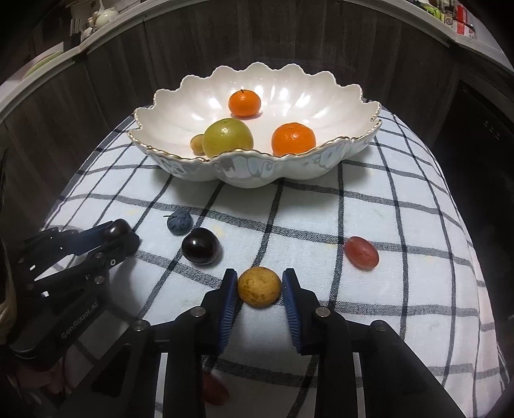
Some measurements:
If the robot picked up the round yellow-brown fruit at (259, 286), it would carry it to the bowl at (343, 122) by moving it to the right in the frame.
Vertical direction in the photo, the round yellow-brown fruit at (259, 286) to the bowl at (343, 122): up.
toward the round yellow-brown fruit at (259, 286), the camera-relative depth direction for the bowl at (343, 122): closer
